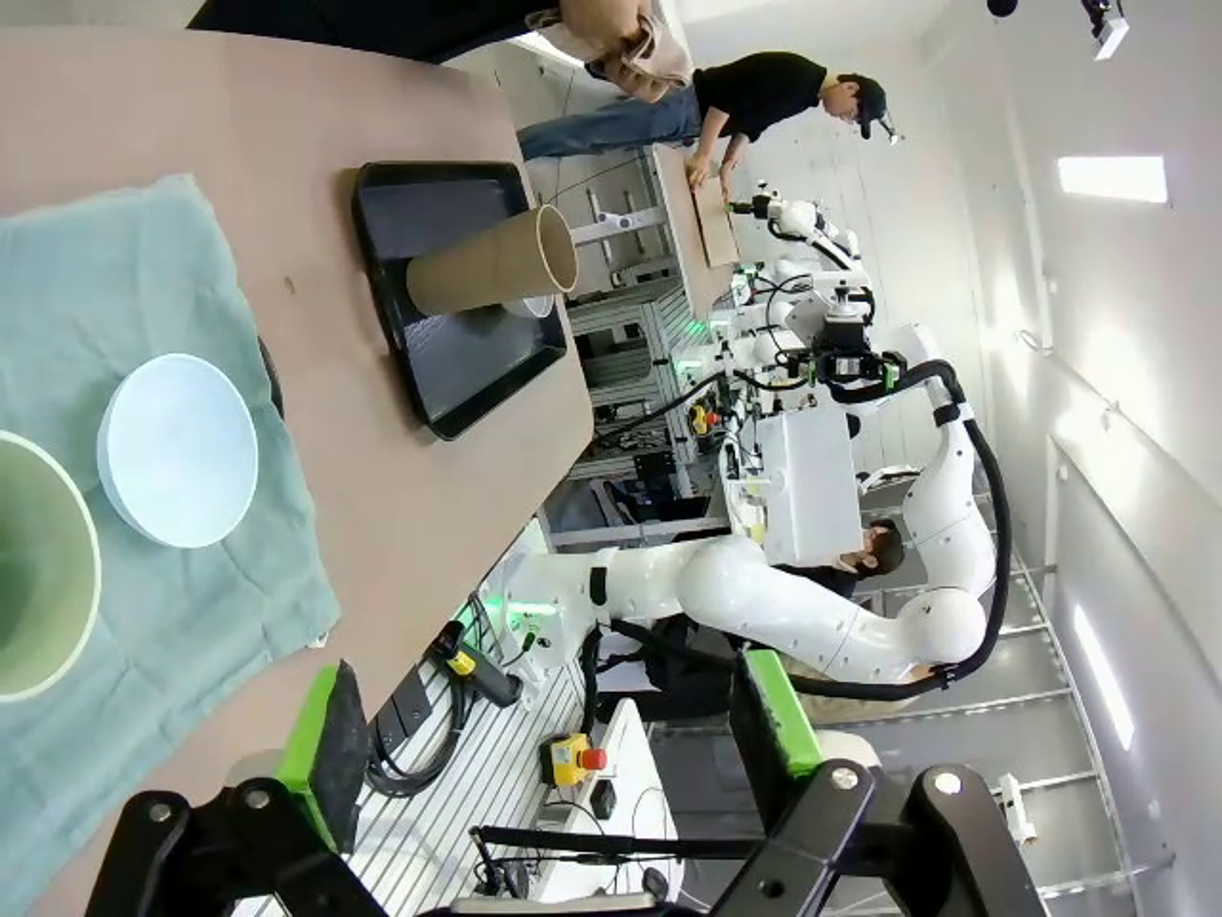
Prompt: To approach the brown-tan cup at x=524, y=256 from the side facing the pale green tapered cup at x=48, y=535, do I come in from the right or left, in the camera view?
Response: left

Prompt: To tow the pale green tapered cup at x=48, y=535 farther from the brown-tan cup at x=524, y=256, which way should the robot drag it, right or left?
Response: left

